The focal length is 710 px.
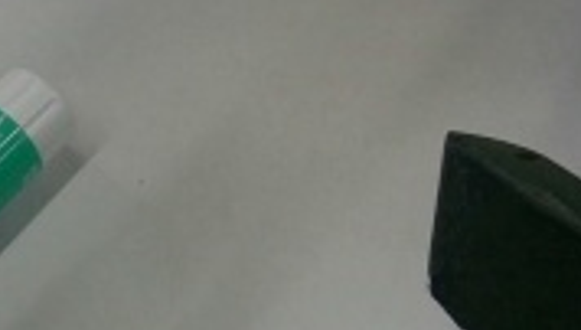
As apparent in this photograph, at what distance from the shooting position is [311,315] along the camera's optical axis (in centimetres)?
18.9

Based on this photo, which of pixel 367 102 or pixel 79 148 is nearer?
pixel 79 148

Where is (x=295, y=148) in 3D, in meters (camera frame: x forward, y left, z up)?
(0.213, -0.001, 0.005)

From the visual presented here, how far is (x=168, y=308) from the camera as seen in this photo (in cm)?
18.0

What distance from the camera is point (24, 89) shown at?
0.569ft

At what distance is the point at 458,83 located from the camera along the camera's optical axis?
9.43 inches

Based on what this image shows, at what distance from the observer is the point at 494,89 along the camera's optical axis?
0.241 m

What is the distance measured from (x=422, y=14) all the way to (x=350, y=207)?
81 millimetres

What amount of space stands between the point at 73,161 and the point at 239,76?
0.194 ft

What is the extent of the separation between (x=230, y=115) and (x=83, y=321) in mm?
75

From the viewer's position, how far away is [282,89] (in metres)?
0.223

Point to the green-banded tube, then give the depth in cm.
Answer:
(8, 155), 16.7 cm

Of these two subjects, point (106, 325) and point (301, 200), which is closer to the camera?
point (106, 325)

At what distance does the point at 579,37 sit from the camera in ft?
0.856

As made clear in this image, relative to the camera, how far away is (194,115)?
211 mm

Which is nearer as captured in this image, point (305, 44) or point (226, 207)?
point (226, 207)

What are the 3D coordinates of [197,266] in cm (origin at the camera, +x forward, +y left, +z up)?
(18.8, 2.5, -2.7)

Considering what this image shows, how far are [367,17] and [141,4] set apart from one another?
0.076 metres
